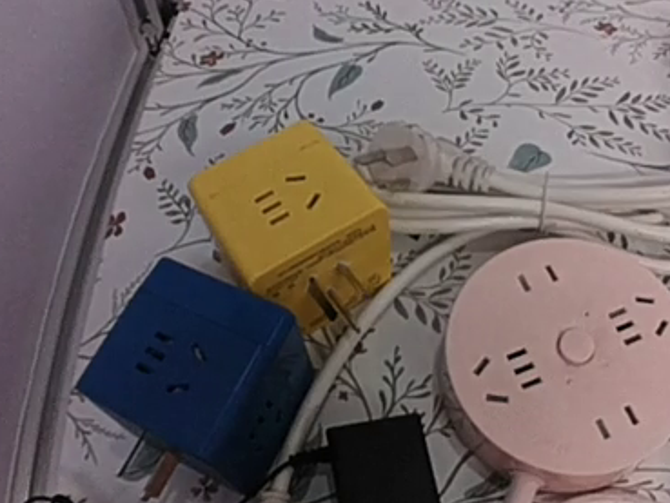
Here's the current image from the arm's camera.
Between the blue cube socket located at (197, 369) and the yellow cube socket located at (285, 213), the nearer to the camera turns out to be the blue cube socket.
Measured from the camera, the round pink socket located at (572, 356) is twenty-one centimetres away.
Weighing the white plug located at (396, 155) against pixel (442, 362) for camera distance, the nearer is pixel (442, 362).
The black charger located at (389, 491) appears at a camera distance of twenty centimetres.
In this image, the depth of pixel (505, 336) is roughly twenty-two centimetres.
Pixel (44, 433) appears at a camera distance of twenty-six centimetres.
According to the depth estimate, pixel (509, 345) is twenty-two centimetres from the camera.
